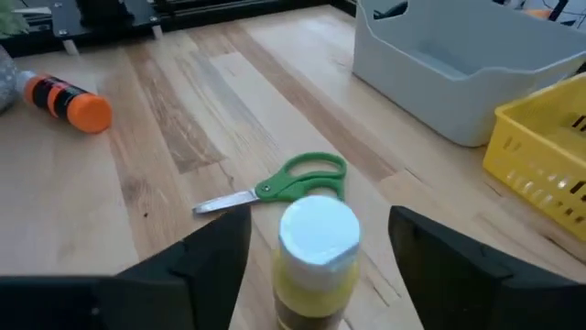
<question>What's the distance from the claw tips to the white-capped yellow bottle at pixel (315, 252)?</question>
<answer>The white-capped yellow bottle at pixel (315, 252) is 0.9 in away.</answer>
